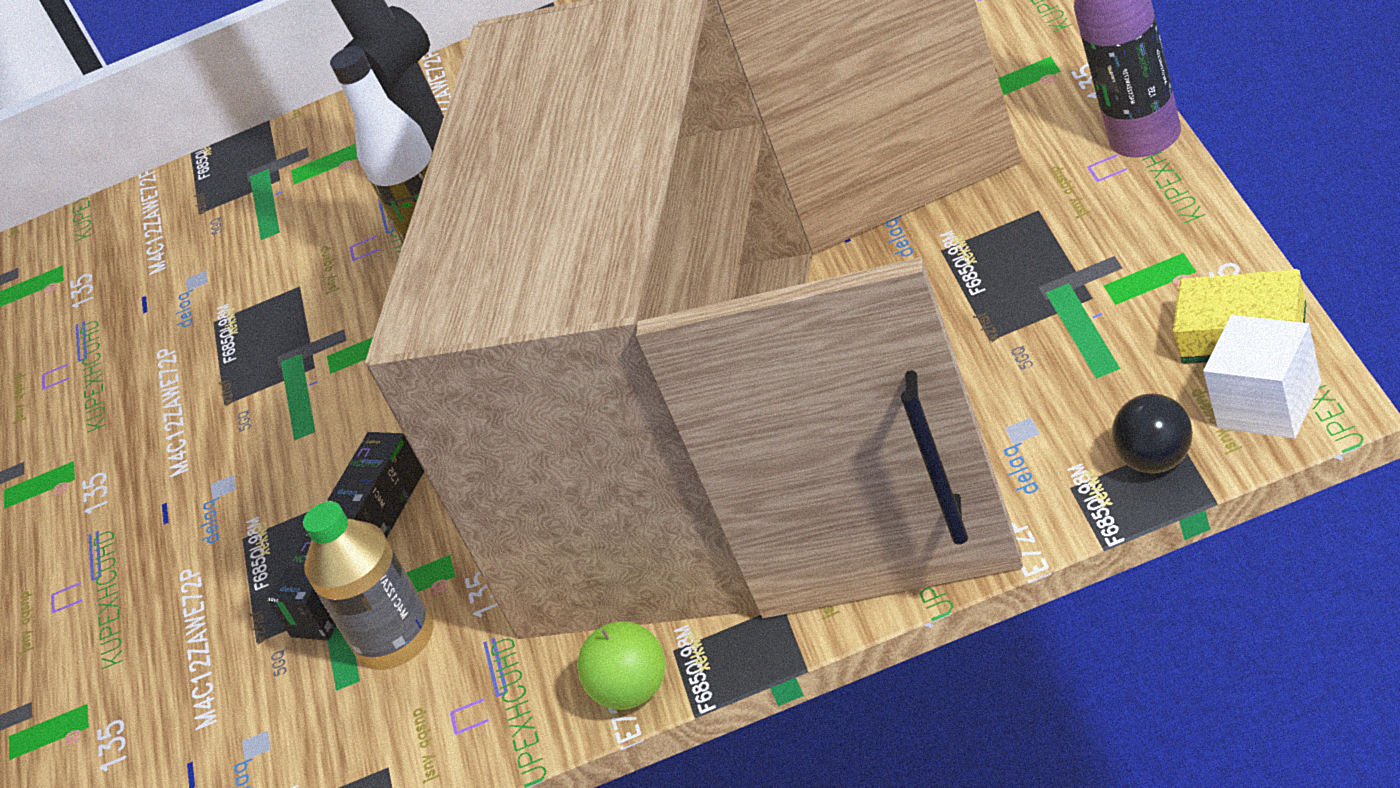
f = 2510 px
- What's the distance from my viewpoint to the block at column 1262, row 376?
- approximately 1.74 m
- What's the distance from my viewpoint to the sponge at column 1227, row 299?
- approximately 1.84 m
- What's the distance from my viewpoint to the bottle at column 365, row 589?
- approximately 1.84 m
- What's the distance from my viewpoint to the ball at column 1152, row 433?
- approximately 1.75 m
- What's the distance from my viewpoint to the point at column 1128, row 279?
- approximately 1.95 m
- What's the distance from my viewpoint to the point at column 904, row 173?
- approximately 2.06 m
